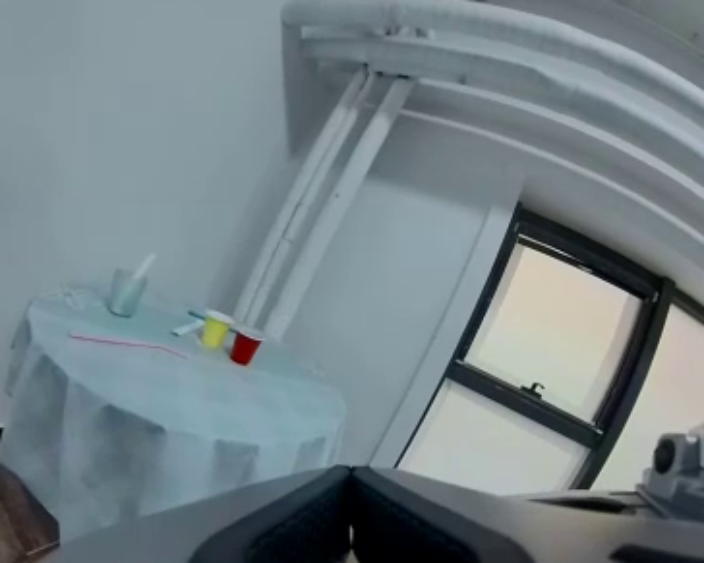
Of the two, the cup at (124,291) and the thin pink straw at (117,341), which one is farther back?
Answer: The cup lies farther out.
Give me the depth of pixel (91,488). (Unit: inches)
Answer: 10.5 inches, roughly.
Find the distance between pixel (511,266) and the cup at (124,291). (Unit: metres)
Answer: Best guess: 1.597 metres.
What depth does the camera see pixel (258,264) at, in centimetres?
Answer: Close to 117.5 centimetres.
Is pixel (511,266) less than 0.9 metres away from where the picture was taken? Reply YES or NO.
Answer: NO
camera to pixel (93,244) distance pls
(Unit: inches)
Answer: I'd say 31.0 inches.
